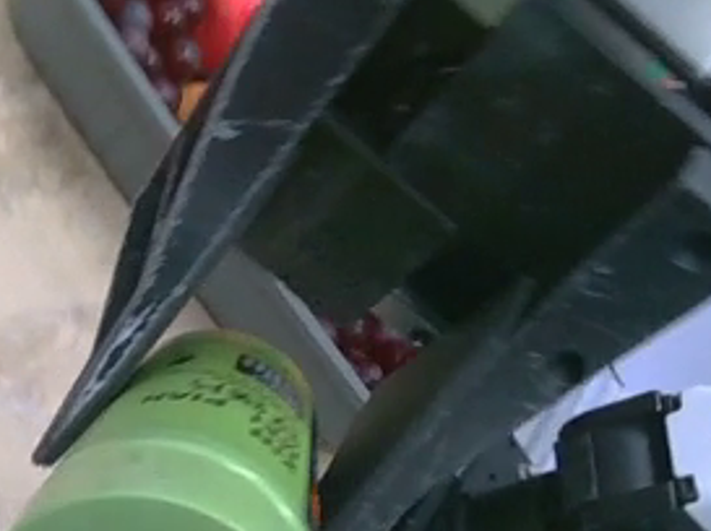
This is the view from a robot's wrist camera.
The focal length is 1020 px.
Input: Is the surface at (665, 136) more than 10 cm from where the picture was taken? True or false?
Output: true
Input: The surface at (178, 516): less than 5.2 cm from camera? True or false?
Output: false
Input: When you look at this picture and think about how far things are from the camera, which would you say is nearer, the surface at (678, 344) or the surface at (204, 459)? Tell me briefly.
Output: The surface at (204, 459), by the look of it.
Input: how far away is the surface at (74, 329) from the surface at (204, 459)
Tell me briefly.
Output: 32.0 cm
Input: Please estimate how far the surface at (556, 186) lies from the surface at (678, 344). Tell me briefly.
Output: approx 65.9 cm
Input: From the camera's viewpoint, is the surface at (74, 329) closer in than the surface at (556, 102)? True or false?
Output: false
